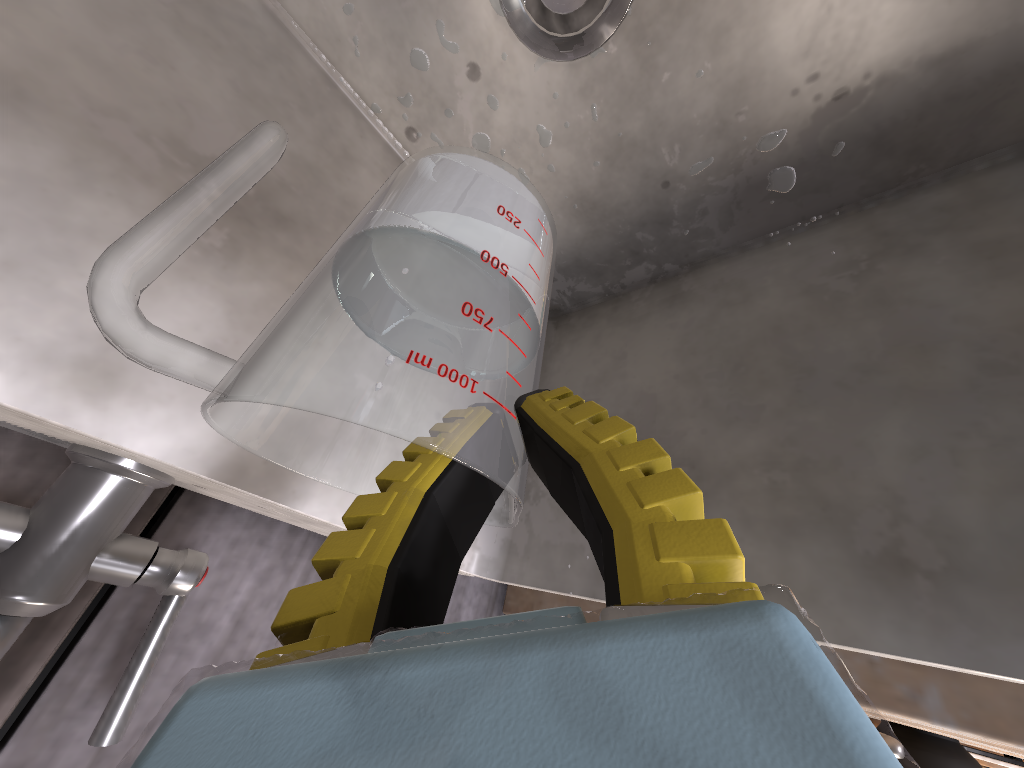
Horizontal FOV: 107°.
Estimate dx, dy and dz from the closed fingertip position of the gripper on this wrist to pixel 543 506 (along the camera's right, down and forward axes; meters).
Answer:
(0.028, 0.096, 0.215)

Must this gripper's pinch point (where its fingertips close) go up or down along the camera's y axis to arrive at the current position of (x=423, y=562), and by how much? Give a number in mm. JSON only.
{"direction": "down", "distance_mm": 23}

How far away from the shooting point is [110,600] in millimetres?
263

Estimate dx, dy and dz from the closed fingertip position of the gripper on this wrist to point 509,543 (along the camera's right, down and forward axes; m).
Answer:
(-0.004, 0.132, 0.218)

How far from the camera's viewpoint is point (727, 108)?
0.889ft

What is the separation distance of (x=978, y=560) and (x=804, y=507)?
0.223 feet

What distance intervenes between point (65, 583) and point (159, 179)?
229 millimetres

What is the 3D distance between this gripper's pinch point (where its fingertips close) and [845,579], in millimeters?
212

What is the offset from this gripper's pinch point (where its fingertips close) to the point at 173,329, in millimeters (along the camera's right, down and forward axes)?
(-195, -50, 77)

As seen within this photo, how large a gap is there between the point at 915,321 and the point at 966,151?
0.432 feet

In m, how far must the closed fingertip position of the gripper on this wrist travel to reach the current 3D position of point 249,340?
0.205

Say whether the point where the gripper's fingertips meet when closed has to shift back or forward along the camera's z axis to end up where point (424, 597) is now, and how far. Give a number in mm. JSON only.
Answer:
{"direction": "back", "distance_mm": 54}

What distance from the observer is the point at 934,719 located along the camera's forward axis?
0.270 meters

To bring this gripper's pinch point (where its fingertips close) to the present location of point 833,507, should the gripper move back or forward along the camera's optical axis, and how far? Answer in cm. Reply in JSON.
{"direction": "forward", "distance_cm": 8.5}

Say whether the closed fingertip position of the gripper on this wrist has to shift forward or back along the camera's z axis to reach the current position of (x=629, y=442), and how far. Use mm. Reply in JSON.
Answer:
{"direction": "back", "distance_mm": 41}

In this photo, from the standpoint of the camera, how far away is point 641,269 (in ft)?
1.311

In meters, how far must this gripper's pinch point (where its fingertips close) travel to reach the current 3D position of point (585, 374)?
0.277

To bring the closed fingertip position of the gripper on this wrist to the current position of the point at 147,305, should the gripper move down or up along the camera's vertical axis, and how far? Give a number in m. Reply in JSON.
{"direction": "up", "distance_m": 0.062}

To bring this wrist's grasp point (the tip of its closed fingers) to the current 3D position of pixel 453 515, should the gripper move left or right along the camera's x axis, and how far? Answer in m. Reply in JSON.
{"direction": "left", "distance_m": 0.018}

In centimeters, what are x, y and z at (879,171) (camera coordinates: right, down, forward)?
(27.3, -15.8, 28.1)
